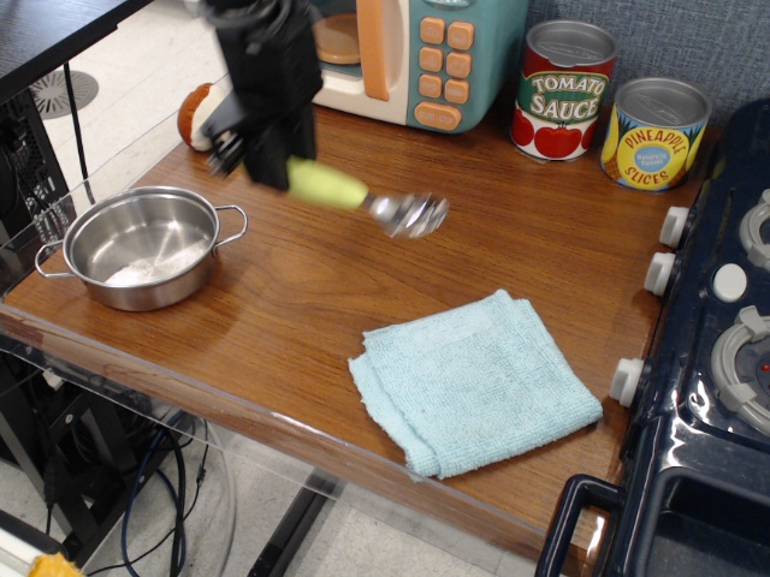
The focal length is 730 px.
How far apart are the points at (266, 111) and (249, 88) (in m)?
0.018
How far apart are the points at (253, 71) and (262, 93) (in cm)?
1.3
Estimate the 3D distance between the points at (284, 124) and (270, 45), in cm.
8.4
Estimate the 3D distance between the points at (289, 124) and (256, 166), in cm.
3.4
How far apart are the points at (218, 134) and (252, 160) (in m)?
0.056
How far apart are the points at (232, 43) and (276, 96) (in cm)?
3.4
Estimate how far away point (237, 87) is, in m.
0.404
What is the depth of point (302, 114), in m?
0.433
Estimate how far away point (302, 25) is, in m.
0.372
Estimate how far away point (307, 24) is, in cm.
37.6
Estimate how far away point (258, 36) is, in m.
0.368
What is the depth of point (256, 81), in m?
0.392
